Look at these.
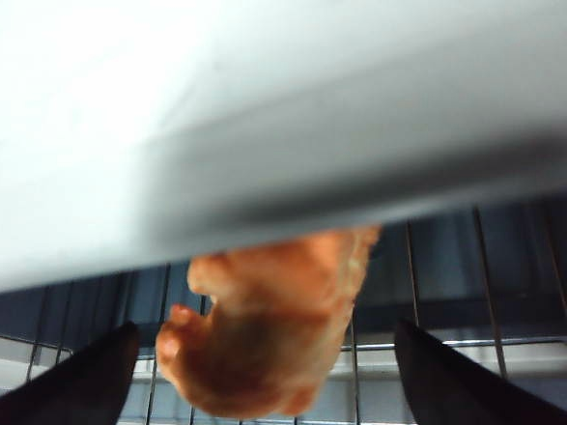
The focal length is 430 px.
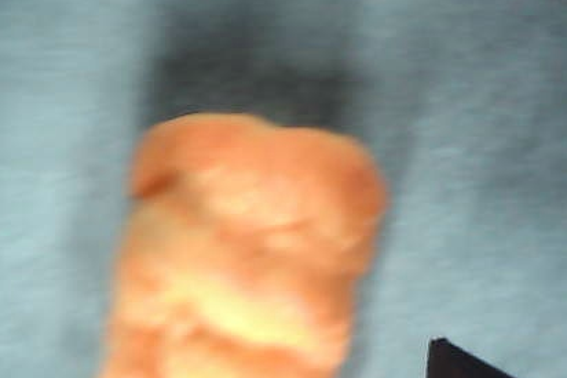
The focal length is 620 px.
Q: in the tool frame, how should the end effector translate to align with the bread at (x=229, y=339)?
0.5 cm to the right, then 0.1 cm up
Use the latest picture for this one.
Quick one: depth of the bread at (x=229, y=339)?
12.9 cm
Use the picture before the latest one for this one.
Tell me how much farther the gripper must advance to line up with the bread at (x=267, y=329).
0.6 cm
